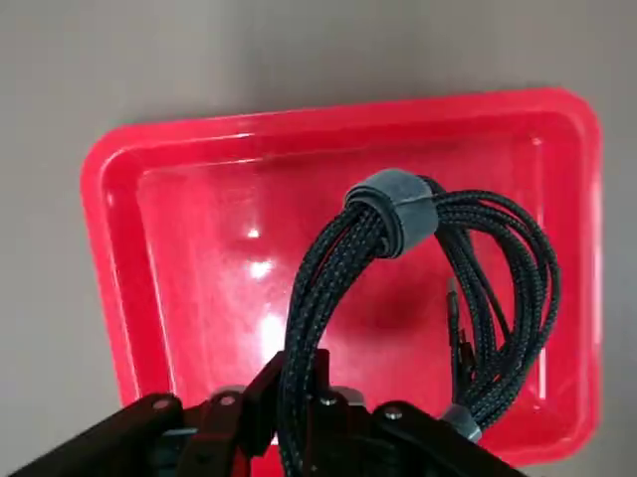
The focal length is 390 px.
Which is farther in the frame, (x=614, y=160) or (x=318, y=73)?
(x=614, y=160)

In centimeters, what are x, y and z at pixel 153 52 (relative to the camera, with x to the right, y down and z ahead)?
(-10.9, -12.6, 25.1)

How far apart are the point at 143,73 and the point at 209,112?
0.161 ft

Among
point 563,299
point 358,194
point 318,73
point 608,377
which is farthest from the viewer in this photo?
point 608,377

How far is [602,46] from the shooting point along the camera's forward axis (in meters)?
0.268

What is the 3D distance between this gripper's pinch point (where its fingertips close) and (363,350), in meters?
0.140

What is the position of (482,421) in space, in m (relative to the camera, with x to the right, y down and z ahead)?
(0.066, 0.073, 0.157)

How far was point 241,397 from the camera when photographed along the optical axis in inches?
4.28

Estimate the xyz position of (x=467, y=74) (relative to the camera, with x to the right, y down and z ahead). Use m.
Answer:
(0.101, -0.118, 0.265)

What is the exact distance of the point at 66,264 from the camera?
0.875 feet

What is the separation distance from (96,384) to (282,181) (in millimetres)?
201

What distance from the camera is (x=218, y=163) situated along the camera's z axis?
0.862ft

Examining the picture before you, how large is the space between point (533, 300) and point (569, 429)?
0.196m

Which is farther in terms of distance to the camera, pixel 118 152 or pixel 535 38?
pixel 535 38

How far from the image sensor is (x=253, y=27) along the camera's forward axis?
0.828 feet

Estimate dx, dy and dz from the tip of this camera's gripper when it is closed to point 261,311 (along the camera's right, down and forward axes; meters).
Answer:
(-0.034, -0.002, 0.123)

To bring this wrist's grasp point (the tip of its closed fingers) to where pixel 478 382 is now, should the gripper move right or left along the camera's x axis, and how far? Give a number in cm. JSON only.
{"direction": "right", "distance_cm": 7.6}

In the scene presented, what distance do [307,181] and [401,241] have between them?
153mm

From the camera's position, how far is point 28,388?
0.278 meters

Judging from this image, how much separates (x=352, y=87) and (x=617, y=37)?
189 millimetres

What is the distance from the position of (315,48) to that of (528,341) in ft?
0.710

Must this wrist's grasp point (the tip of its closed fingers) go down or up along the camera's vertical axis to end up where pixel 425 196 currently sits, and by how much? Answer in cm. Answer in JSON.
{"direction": "up", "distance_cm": 6.7}

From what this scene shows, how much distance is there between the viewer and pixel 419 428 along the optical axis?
3.77 inches

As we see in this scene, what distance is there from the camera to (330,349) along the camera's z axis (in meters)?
0.286

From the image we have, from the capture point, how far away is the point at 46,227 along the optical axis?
262 mm

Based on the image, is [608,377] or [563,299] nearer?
[563,299]

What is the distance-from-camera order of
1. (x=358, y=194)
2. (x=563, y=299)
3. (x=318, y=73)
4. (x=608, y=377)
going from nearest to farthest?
(x=358, y=194)
(x=318, y=73)
(x=563, y=299)
(x=608, y=377)
